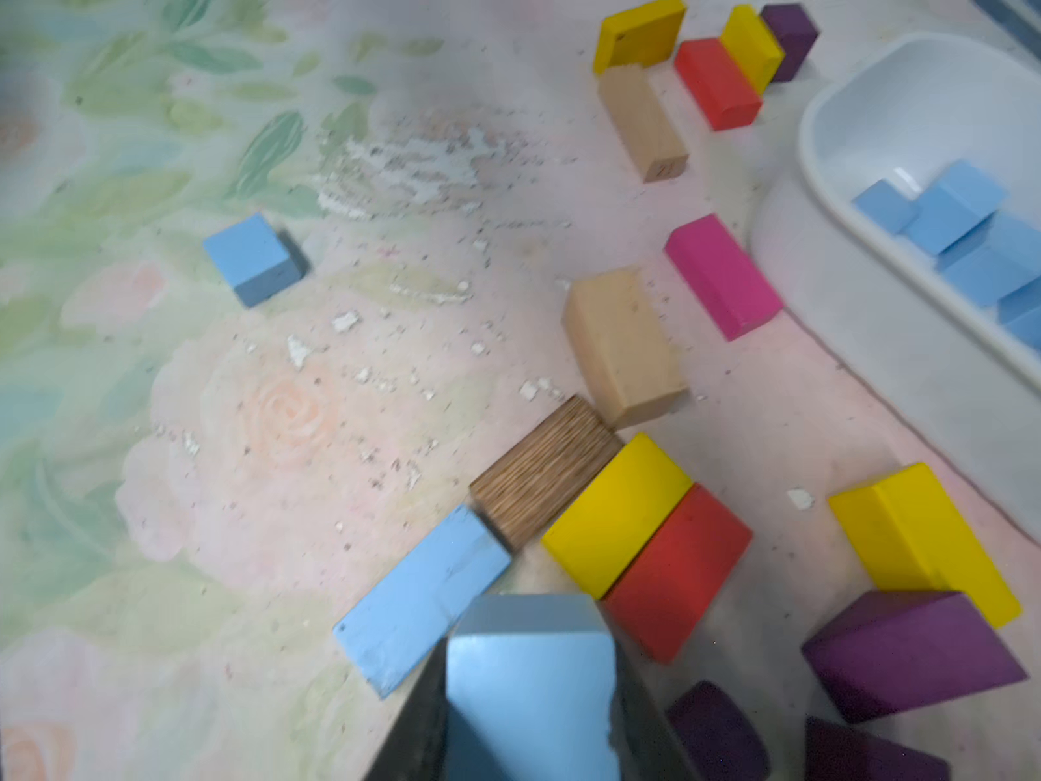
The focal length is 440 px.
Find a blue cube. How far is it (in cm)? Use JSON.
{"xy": [250, 256], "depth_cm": 19.8}
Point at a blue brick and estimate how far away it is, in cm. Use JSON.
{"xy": [406, 614], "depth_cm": 15.3}
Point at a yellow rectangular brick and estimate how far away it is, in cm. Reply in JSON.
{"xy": [913, 541], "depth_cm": 16.8}
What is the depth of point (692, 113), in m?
0.283
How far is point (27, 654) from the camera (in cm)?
15.1
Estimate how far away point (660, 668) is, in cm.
16.8
